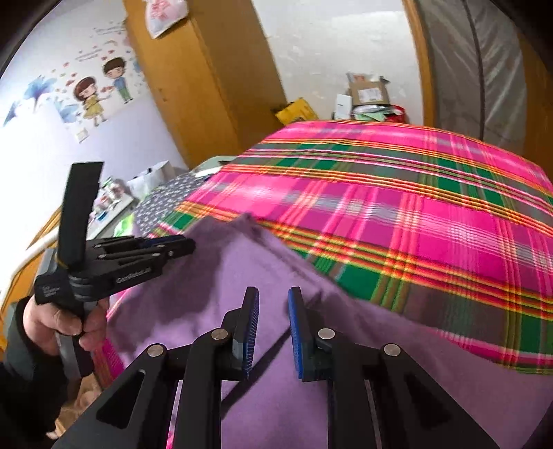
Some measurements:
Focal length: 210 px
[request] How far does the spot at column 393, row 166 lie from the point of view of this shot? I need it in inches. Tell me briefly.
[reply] Close to 11.3 inches.
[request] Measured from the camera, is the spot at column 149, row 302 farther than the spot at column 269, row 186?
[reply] no
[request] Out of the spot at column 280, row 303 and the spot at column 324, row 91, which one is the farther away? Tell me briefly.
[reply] The spot at column 324, row 91 is more distant.
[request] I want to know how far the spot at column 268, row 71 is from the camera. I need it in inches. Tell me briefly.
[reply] It's about 44.0 inches away.
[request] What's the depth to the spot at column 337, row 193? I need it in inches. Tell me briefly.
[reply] I'd estimate 10.8 inches.
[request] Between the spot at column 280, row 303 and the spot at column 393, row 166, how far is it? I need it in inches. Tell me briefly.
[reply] 10.9 inches or so.
